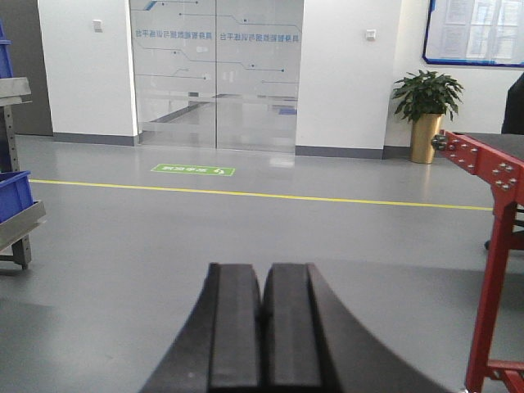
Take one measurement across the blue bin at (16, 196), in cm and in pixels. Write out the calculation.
Actual size ≈ 16.5 cm
Endpoints: (16, 172), (16, 213)
Size in the image = 213 - 172 = 41 px
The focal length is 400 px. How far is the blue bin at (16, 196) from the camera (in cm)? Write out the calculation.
Distance = focal length · actual size / size in the image = 400 · 16.5 / 41 = 161.0 cm
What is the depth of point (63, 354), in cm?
139.1
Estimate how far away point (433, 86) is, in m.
3.90
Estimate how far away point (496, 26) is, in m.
4.07
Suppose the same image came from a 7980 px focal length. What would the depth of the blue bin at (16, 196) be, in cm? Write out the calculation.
Distance = focal length · actual size / size in the image = 7980 · 16.5 / 41 = 3211.5 cm
